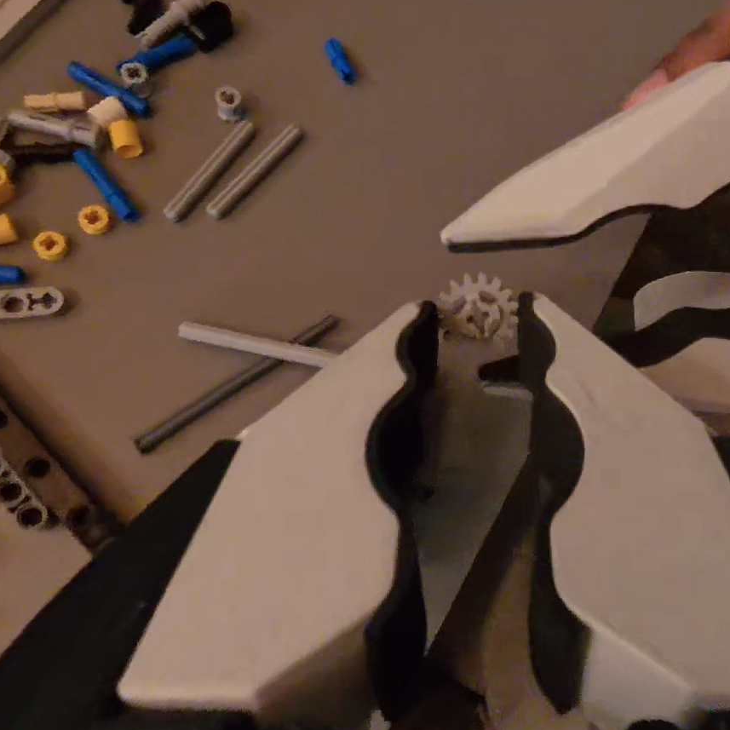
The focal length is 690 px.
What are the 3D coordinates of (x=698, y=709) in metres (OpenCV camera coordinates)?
(0.031, 0.032, 0.058)

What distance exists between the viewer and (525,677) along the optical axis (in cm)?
19.6

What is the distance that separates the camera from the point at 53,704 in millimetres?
69

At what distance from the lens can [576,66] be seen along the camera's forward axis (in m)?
0.247

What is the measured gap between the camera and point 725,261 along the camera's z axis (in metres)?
0.230

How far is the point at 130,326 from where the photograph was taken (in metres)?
0.208

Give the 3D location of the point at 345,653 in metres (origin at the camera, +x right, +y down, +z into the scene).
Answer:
(-0.001, 0.028, 0.069)

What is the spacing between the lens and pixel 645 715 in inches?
2.47

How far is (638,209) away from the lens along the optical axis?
127 mm

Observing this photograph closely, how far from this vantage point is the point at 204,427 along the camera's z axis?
202 mm

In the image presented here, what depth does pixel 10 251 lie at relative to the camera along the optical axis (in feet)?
0.691
